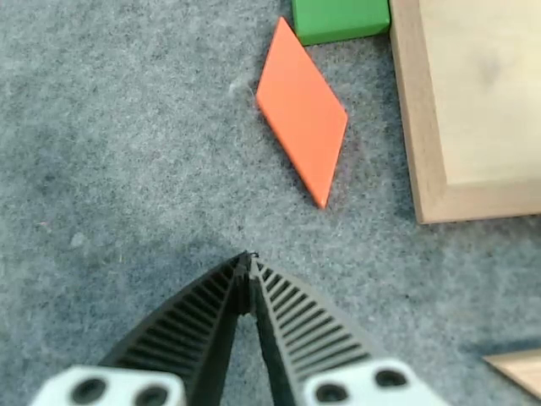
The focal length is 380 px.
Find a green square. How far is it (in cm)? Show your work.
Location: (338, 18)
Edges: (293, 22), (390, 22)
Size in pixels = 390 - 293 = 97 px
Physical size ≈ 3.5 cm
Depth = focal length * physical size / size in pixels = 380 * 3.5 / 97 = 13.7 cm
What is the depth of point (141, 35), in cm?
16.3
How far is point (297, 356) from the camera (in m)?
0.079
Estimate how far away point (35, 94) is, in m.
0.167
